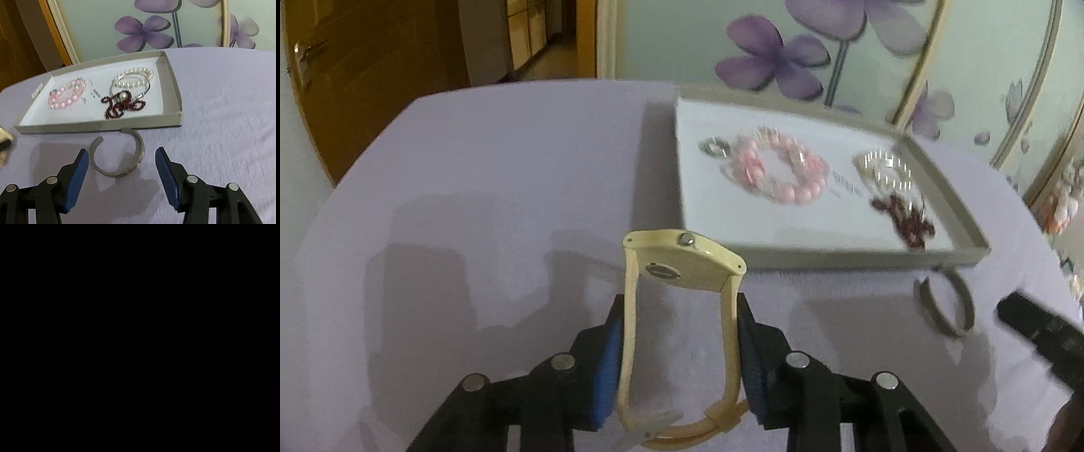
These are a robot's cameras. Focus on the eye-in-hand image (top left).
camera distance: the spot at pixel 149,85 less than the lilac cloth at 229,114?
no
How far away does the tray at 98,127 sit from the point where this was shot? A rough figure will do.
19 cm or so.
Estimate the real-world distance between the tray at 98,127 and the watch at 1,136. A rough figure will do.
18 cm or so.
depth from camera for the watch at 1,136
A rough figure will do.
I'd say 16 cm.
